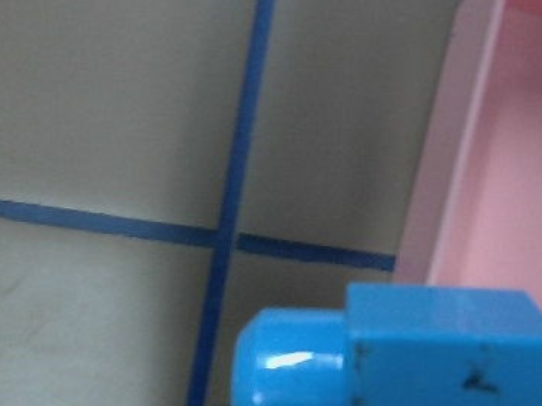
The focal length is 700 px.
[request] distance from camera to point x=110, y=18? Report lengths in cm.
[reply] Around 38.7 centimetres.
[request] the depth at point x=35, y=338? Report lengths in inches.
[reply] I'd say 15.4 inches.
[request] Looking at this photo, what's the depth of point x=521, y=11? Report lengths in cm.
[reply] The depth is 38.8 centimetres.
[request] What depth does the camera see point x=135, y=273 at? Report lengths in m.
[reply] It's about 0.391 metres away.
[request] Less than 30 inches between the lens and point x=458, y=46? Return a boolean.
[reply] true
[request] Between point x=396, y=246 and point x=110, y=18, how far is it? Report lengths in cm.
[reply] Best guess: 20.1 centimetres.
